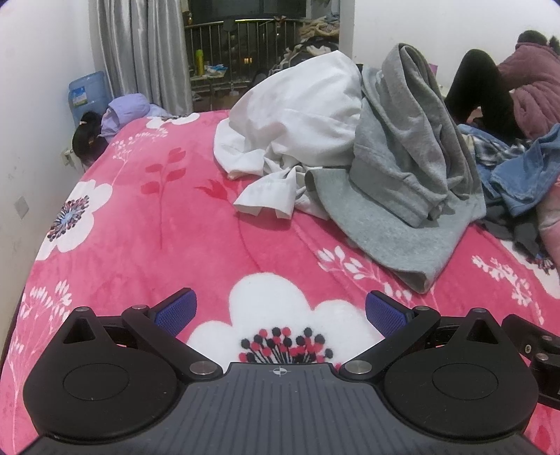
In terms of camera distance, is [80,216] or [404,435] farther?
[80,216]

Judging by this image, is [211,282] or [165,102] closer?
[211,282]

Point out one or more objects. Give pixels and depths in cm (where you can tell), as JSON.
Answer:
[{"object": "metal railing", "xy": [242, 42], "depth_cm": 254.3}, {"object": "pink floral blanket", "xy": [147, 224], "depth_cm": 38.4}, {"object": "blue water jug", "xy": [89, 93]}]

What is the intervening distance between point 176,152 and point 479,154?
2.320ft

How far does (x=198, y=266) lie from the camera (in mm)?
322

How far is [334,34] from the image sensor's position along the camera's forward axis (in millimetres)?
1611

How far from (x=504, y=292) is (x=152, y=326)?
42.2 cm

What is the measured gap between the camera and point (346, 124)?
39.7 centimetres

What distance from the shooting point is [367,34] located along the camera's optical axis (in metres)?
1.377

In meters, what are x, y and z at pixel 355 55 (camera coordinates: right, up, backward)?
(0.500, 1.220, -1.489)

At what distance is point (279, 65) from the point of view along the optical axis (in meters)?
1.970

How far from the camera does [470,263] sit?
12.56 inches

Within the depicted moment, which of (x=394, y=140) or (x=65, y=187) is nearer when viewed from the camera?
(x=394, y=140)

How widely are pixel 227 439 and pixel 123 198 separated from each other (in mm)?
514

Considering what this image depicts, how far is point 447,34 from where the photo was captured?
1217 mm

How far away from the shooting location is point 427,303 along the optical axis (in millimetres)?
275

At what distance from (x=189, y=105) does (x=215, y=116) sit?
0.977 meters

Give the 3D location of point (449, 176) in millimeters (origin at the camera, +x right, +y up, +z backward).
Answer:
(271, 86, -360)
